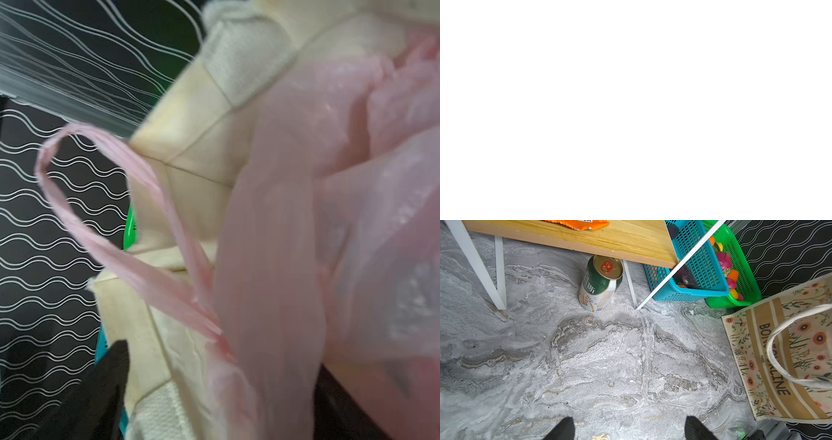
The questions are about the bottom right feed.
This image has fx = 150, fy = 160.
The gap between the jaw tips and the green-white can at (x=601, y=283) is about 22.2 cm.
